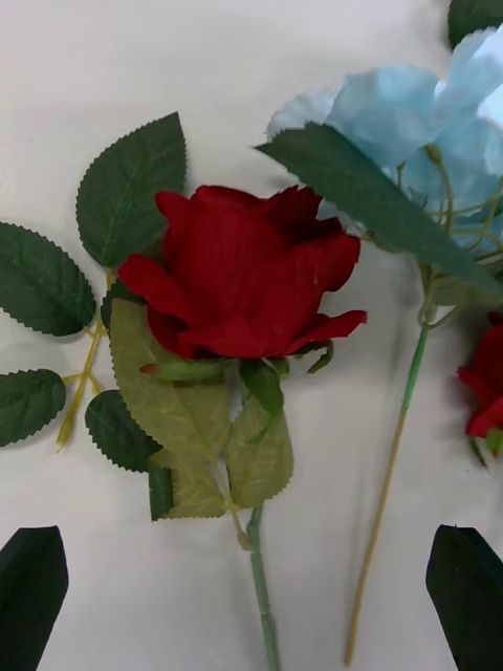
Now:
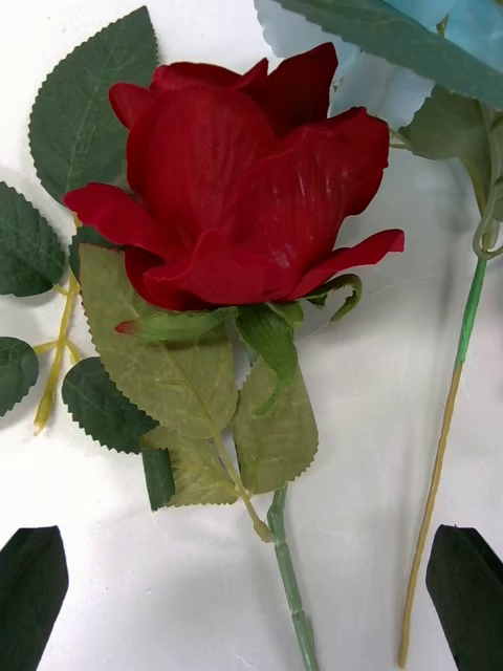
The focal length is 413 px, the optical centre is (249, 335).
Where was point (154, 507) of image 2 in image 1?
[154, 518]
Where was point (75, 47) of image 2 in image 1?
[119, 139]
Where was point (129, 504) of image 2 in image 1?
[130, 515]
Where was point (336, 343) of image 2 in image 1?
[309, 388]
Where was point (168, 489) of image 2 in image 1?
[168, 502]
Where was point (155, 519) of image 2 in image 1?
[154, 528]
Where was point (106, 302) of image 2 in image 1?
[130, 346]
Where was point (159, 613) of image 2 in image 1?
[148, 612]
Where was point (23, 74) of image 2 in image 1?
[75, 157]
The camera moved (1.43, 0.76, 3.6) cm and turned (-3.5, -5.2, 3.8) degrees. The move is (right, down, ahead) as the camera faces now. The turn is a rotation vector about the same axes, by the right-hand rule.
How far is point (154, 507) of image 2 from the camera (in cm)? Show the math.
Match in image 1: (154, 518)
Lens distortion: small
Without the rotation = (154, 518) rotated by (3.5, 5.2, -3.8) degrees = (206, 491)
Shift in x = 206 - 154 = 52 px
Pixels from centre = 206 - 249 = -43 px
Depth = (focal length * move right - pixels from centre * move ahead) / shift = (413 * 1.43 - (-43) * 3.6) / 52 = (590.59 - (-154.8)) / 52 = 745.39 / 52 = 14.3 cm
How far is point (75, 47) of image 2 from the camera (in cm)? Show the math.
Match in image 1: (119, 139)
Lens distortion: too large to triangulate
Depth by eye: about 14.4 cm
